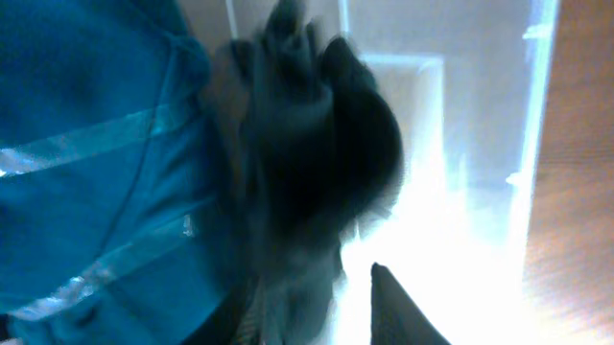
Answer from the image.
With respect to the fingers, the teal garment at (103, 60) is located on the left.
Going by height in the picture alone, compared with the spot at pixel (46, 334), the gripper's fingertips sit higher.
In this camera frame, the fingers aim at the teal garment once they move up.
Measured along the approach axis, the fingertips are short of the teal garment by 0.063 meters.
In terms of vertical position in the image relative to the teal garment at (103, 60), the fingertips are further down.
